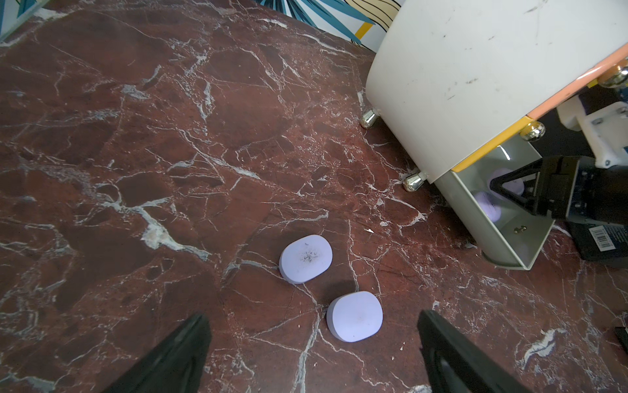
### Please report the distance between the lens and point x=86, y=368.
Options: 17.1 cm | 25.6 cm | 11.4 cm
17.1 cm

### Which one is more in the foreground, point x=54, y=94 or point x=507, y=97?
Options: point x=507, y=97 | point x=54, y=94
point x=507, y=97

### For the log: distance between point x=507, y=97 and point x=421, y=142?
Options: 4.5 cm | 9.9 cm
9.9 cm

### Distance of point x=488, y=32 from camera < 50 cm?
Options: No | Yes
Yes

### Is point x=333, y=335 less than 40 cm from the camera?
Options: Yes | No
Yes

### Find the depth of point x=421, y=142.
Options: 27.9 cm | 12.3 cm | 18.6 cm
27.9 cm

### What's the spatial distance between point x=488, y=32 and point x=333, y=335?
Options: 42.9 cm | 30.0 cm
30.0 cm

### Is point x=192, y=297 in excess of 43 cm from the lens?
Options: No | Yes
No

